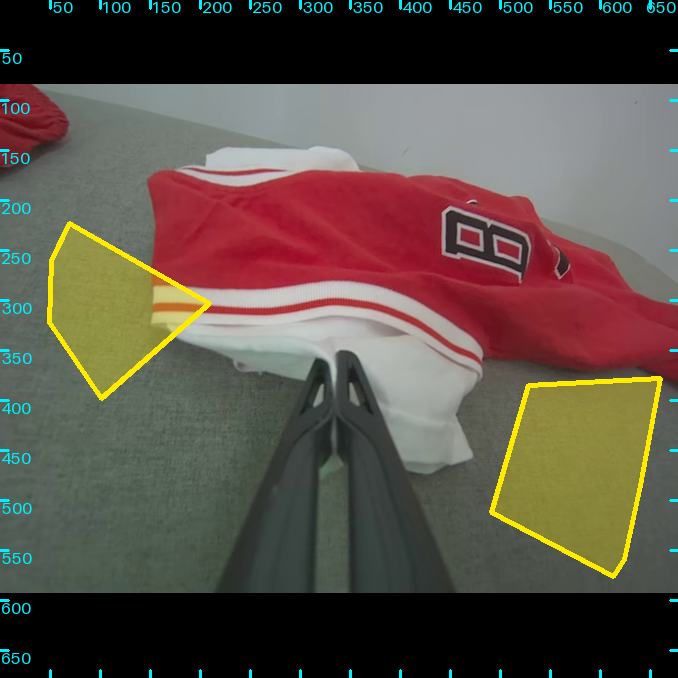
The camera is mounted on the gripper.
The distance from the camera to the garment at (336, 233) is 15.8 centimeters.
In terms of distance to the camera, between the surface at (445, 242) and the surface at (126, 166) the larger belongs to the surface at (126, 166).
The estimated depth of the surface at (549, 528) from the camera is 15.6 centimeters.
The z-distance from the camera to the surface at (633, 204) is 72.7 centimeters.
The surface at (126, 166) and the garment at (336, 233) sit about 15.7 centimeters from each other.
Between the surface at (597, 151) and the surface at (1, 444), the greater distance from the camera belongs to the surface at (597, 151).
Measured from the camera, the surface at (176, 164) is 22.9 centimeters away.
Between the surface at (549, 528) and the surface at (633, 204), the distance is 87.1 centimeters.
